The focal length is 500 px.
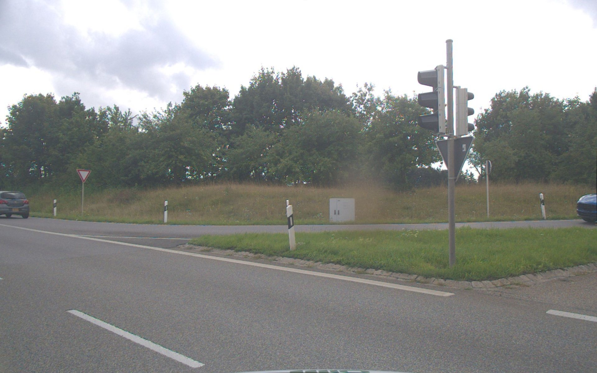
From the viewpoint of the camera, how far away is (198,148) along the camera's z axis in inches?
1601

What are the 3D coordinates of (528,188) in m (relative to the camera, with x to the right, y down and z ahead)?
(13.52, 0.28, 30.17)

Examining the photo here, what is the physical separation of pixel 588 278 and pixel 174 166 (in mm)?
33864

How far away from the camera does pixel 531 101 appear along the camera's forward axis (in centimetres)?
4967

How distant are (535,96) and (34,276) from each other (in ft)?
165

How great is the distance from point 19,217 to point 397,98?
24208 mm

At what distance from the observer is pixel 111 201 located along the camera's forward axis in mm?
36492

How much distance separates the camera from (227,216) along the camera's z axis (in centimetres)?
2864

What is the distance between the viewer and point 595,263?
948cm

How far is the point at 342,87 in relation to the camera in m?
56.8

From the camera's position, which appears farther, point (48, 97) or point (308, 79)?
point (48, 97)

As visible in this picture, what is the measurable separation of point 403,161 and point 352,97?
2559 cm

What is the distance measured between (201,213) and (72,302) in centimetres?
2299

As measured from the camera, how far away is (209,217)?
92.8 ft

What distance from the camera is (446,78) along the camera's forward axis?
8.69 m

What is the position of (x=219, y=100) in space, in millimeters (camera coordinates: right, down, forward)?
(-8831, -8312, 52990)

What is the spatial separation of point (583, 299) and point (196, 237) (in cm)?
1172

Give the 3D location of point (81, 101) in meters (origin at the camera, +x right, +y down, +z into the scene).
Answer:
(-24.66, -8.66, 55.76)

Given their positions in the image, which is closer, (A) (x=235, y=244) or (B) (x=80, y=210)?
(A) (x=235, y=244)

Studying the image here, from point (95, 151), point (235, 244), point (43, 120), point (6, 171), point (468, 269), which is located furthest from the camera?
point (6, 171)

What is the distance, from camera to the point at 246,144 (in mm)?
44667

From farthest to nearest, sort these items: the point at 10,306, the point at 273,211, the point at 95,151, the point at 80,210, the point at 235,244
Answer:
the point at 95,151
the point at 80,210
the point at 273,211
the point at 235,244
the point at 10,306
